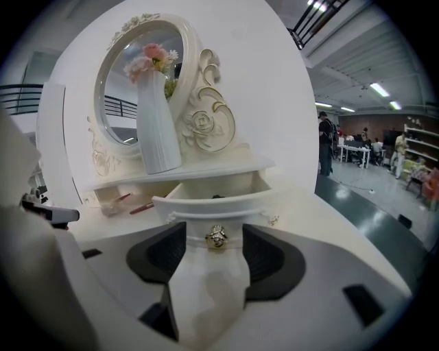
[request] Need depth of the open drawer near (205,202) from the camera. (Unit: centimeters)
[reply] 10.2 cm.
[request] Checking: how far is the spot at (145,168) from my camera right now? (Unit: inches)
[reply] Around 8.3 in.
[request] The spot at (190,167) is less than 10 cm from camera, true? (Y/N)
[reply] N.
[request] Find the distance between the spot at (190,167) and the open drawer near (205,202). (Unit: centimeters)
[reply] Roughly 12.9 cm.
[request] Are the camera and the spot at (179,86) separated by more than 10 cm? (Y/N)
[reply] Y.
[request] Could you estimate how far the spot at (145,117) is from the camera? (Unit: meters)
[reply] Around 0.175 m.
